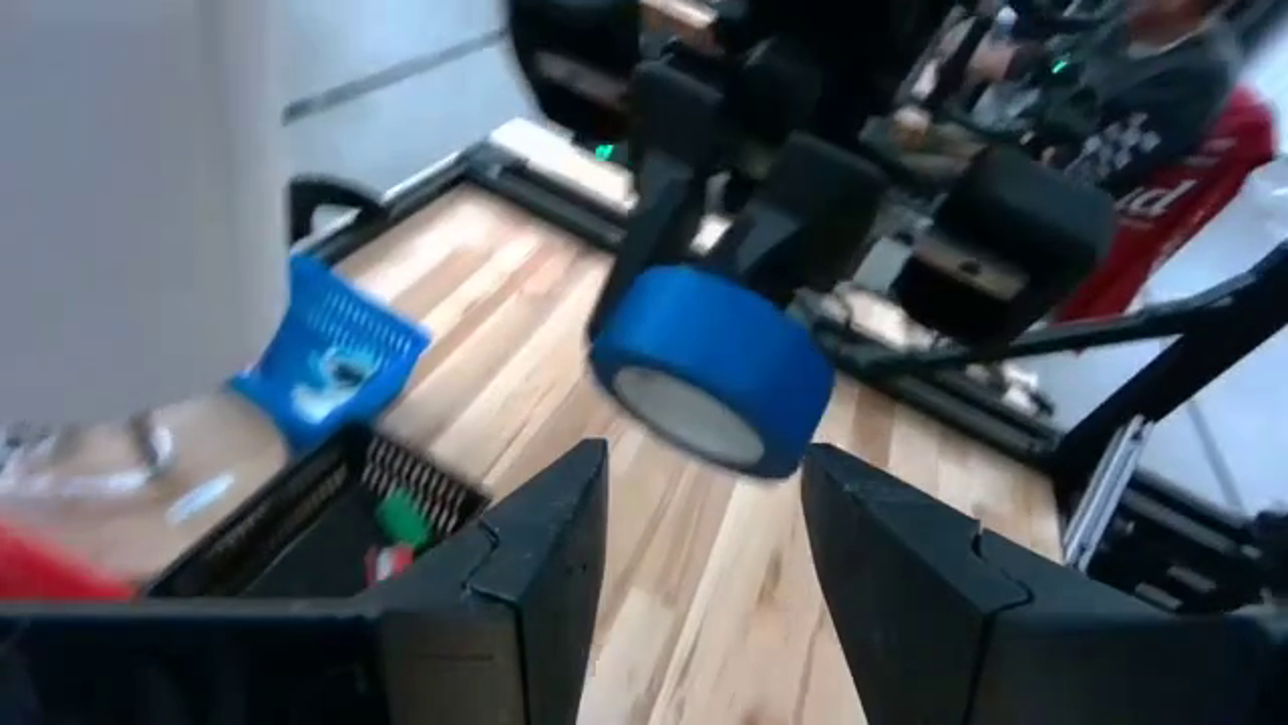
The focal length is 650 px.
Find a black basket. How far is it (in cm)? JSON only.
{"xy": [292, 542], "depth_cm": 40.2}
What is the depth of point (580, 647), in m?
0.085
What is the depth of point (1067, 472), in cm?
70.3
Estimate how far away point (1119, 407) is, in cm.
64.1
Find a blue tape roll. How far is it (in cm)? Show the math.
Position in the image: (713, 365)
Opposite edges: (610, 316), (817, 420)
Apparent size = sqrt((817 - 610)^2 + (420 - 316)^2) = 232 px
Real size: about 5.8 cm
Distance from the camera = focal length * real size / apparent size = 650 * 5.8 / 232 = 16.2 cm
